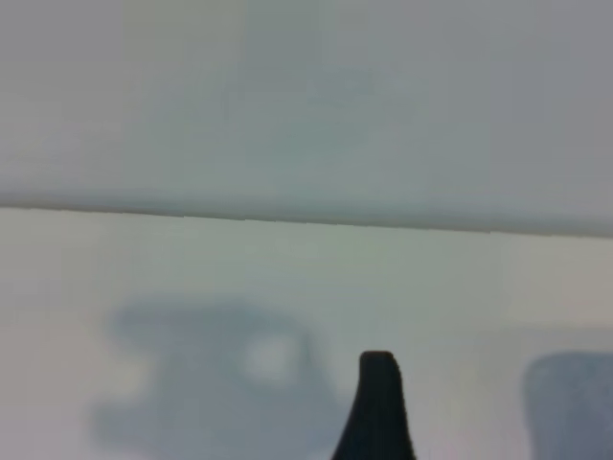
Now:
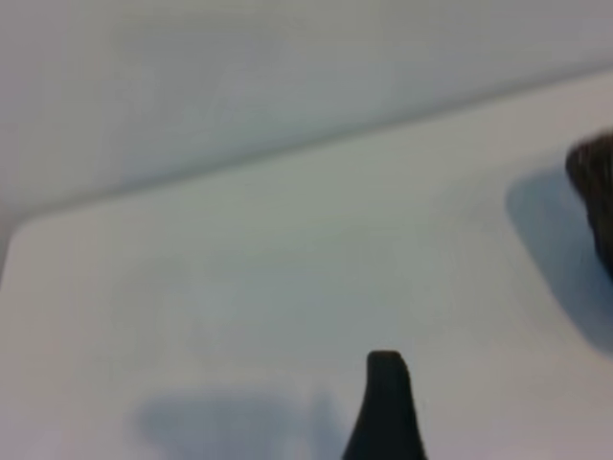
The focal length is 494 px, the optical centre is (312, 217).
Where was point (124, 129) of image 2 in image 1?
[70, 117]
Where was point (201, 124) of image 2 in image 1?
[171, 141]
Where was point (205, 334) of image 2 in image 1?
[59, 443]
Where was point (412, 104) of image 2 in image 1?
[437, 201]
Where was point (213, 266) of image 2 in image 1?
[112, 339]
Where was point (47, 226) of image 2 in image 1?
out of view
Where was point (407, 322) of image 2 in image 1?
out of view
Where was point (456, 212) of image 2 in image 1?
[445, 380]
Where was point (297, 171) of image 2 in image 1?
[270, 238]
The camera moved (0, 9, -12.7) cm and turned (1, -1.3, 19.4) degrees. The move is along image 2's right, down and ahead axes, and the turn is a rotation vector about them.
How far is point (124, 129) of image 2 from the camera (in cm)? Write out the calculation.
Match in image 1: (70, 117)
Lens distortion: small
With the camera's turn undone = (70, 117) rotated by (-1, 1.3, -19.4) degrees = (66, 210)
Shift in y = 210 − 129 = 81 px
Pixels from centre = 210 − 217 = -7 px
Depth = (focal length × move down − pixels from centre × move ahead) / shift = (494 × 9 − (-7) × (-12.7)) / 81 = (4446 − 88.9) / 81 = 4357.1 / 81 = 53.8 cm
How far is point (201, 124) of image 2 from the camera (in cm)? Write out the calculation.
Match in image 1: (171, 141)
Lens distortion: small
With the camera's turn undone = (171, 141) rotated by (-1, 1.3, -19.4) degrees = (167, 199)
Shift in y = 199 − 124 = 75 px
Pixels from centre = 199 − 217 = -18 px
Depth = (focal length × move down − pixels from centre × move ahead) / shift = (494 × 9 − (-18) × (-12.7)) / 75 = (4446 − 228.6) / 75 = 4217.4 / 75 = 56.2 cm
